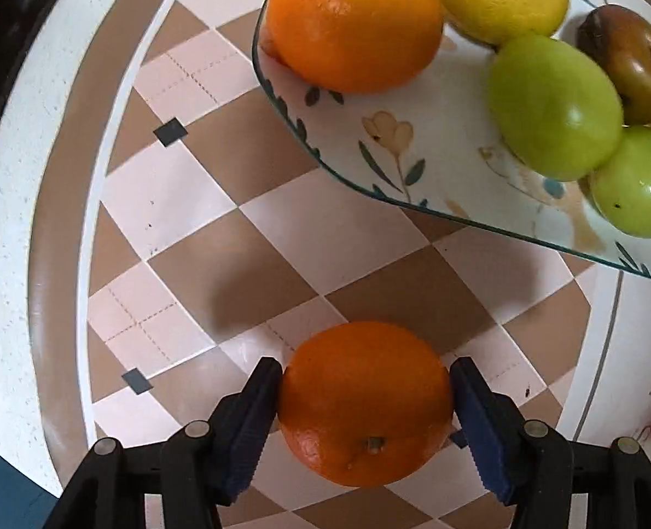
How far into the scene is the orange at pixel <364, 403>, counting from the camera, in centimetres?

9.2 centimetres from the camera.

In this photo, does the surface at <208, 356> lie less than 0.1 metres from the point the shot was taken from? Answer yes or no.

no

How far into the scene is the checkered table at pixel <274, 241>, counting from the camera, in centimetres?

I'd estimate 13.8 centimetres.

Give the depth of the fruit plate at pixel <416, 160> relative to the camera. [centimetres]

12.5 centimetres.

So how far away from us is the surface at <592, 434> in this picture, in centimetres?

The surface at <592, 434> sits about 14.1 centimetres away.

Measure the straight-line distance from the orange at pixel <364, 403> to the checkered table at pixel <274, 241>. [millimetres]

They're about 76 millimetres apart.

